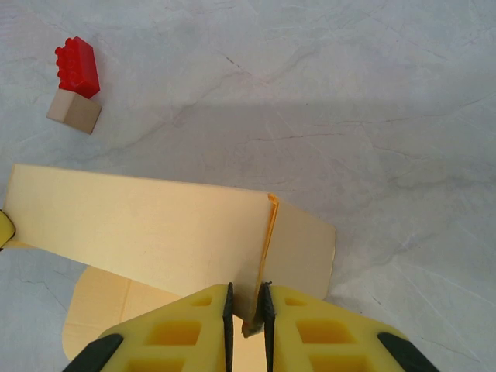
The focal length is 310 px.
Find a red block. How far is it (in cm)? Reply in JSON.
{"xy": [76, 63], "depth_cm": 29.8}
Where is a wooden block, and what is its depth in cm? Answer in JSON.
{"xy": [73, 110], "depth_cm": 27.5}
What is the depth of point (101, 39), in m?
0.325
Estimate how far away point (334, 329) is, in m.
0.070
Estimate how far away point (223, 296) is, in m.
0.081
